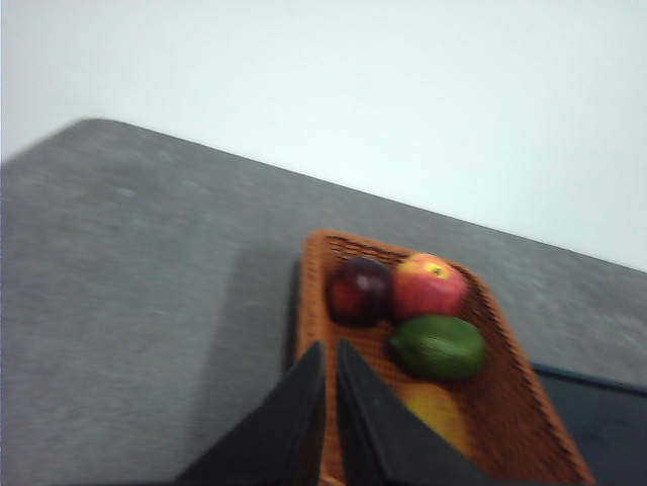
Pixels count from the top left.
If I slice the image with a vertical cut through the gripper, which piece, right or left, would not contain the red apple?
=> Left.
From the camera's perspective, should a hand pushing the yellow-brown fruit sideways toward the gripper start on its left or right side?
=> Right.
